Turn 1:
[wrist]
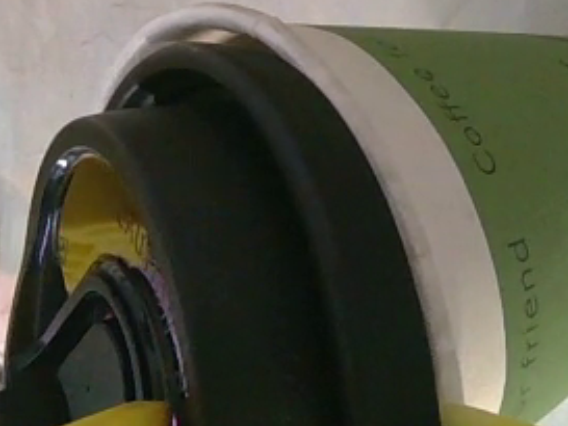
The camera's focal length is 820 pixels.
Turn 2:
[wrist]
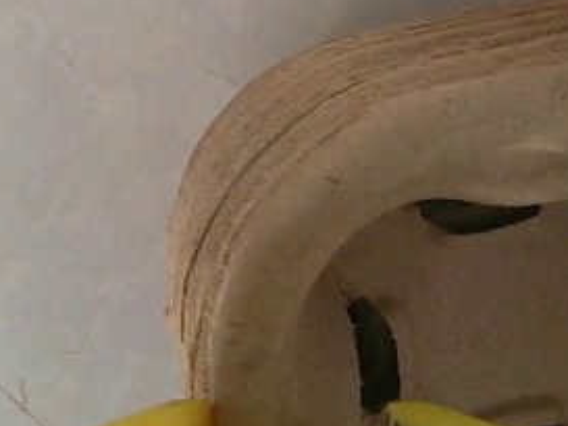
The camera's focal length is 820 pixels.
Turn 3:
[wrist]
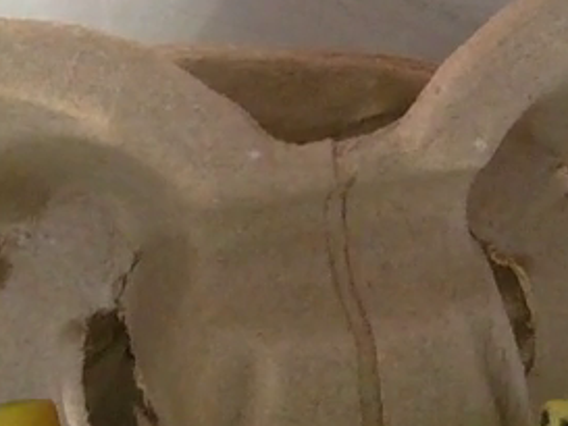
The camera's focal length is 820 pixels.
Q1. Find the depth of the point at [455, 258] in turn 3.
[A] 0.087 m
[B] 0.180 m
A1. [A] 0.087 m

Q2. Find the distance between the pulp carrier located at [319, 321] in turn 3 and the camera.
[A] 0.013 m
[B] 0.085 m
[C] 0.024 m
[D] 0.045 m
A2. [B] 0.085 m

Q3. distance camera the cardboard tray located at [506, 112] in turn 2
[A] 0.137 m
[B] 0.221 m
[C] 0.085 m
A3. [C] 0.085 m

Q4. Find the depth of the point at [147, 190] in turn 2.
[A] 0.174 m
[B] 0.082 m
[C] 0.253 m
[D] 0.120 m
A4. [A] 0.174 m

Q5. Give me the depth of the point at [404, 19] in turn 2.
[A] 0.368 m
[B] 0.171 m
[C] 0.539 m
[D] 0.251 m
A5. [B] 0.171 m

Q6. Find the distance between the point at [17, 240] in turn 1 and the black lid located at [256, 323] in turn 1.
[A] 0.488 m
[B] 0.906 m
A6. [A] 0.488 m

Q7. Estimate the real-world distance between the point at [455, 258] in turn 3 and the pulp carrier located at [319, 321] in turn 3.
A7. 0.016 m

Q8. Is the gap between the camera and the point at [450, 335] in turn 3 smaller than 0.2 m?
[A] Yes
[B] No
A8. [A] Yes

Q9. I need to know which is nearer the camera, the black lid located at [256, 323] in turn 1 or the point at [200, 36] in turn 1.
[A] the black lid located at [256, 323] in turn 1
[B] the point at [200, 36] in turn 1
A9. [A] the black lid located at [256, 323] in turn 1

